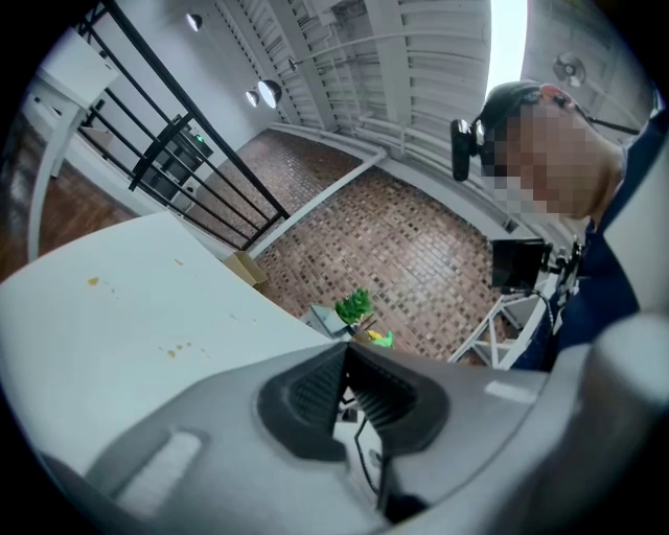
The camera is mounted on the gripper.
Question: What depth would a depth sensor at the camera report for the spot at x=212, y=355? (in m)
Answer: 0.19 meters

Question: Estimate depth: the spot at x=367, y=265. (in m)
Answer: 1.46 meters

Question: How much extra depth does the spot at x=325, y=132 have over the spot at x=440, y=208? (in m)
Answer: 0.94 meters

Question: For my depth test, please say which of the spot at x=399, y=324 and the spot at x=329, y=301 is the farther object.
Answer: The spot at x=329, y=301

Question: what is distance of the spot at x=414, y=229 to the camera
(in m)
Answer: 1.47 meters

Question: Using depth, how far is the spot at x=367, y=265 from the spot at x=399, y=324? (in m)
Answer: 0.59 meters

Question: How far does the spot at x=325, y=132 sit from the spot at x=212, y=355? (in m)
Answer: 3.40 meters

